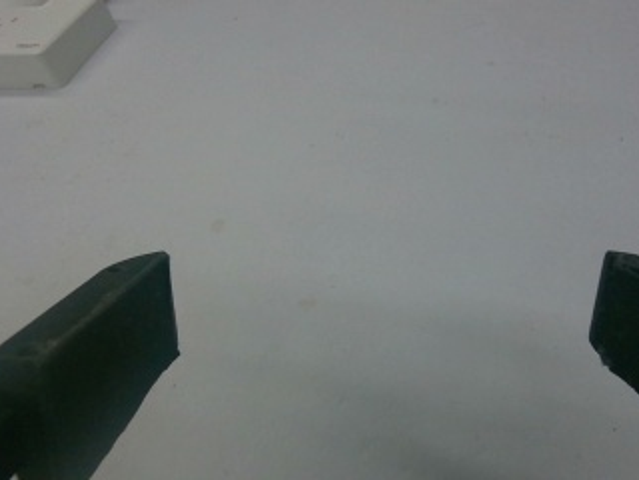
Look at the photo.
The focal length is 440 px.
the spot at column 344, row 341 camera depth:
15.3 centimeters
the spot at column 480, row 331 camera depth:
14.9 centimeters
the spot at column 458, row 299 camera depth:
15.8 centimeters
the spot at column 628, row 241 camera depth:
16.7 centimeters
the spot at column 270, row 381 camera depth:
14.7 centimeters
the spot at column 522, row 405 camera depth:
13.2 centimeters
